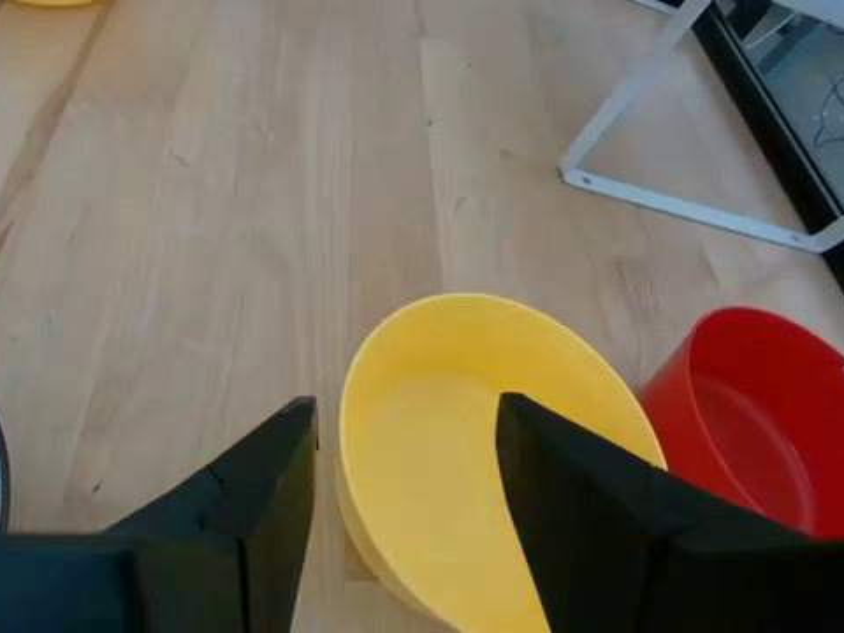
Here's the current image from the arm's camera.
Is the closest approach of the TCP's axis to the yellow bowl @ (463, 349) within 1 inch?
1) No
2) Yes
1
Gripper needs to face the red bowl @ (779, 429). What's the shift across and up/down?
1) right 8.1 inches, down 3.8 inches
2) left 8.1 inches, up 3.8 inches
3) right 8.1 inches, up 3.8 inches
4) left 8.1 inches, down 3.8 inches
1
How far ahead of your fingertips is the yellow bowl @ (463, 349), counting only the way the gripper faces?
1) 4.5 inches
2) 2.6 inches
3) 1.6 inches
1
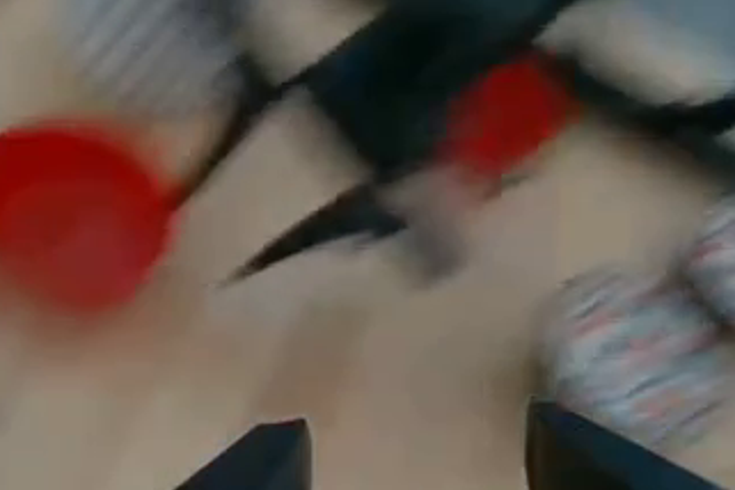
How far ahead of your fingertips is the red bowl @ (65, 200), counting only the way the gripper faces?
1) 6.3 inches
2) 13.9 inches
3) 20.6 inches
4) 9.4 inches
2
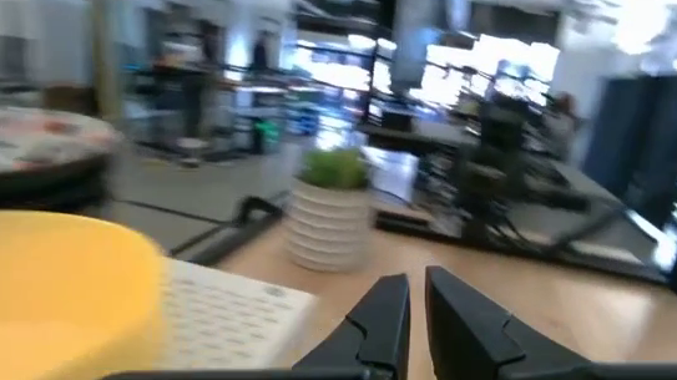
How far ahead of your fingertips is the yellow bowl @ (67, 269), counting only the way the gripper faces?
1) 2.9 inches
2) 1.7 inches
2
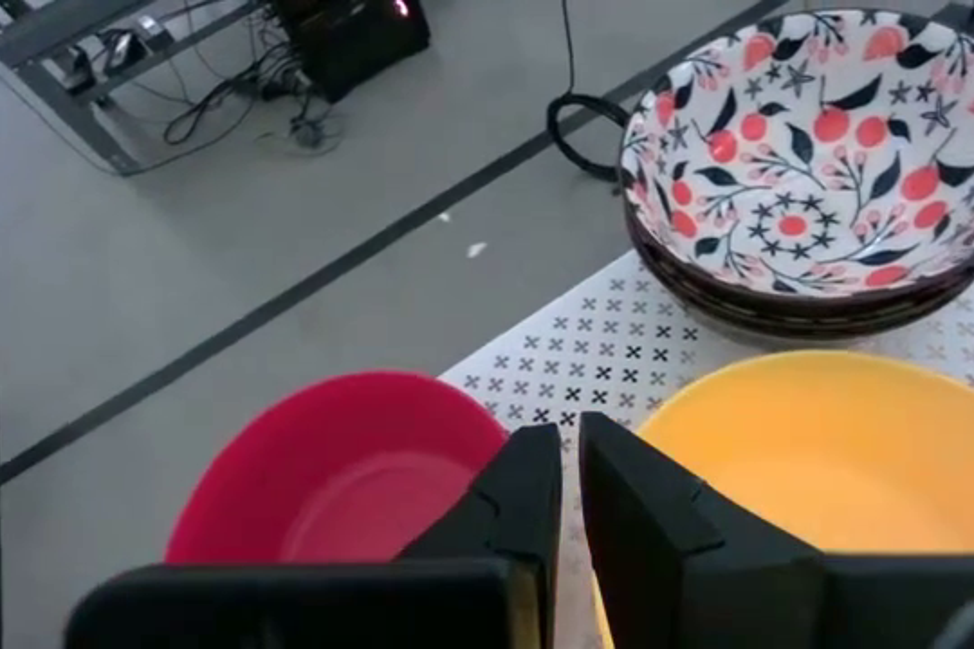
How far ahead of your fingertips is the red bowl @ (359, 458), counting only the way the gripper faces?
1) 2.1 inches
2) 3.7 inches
2
